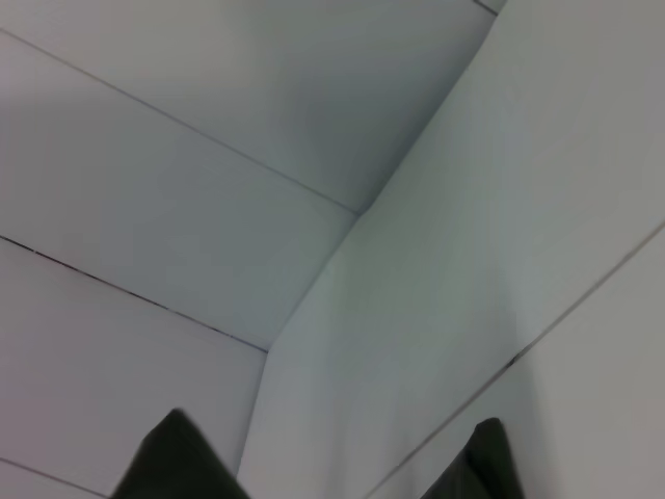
**what is distance of the spot at (45, 166) to the camera
(1) 1048 millimetres (2) 149 millimetres (3) 286 millimetres (4) 547 millimetres**
1

**From the viewpoint of this shot, is the spot at (194, 266) under 2000 millimetres away?
(1) No (2) Yes**
2

**Of the spot at (579, 210) and the spot at (176, 305), which one is farther from the camera?
(1) the spot at (579, 210) (2) the spot at (176, 305)**
2

**Farther one, the spot at (330, 128) or the spot at (493, 461)?
(1) the spot at (493, 461) (2) the spot at (330, 128)**
2

**Checking: how far is the spot at (287, 183) from my camera right now?
(1) 1065 millimetres (2) 688 millimetres**
1

**If you measured straight from the spot at (45, 166) to the spot at (330, 128) with a ruler, what would you get?
(1) 152 millimetres (2) 477 millimetres (3) 270 millimetres**
2

**Estimate the distance that separates the spot at (287, 183) and the spot at (176, 305).
(1) 629 millimetres (2) 1940 millimetres (3) 358 millimetres (4) 1105 millimetres**
3

**Find the distance between the spot at (579, 210) and the spot at (194, 266).
(1) 831 millimetres (2) 2385 millimetres (3) 1408 millimetres (4) 490 millimetres**
1

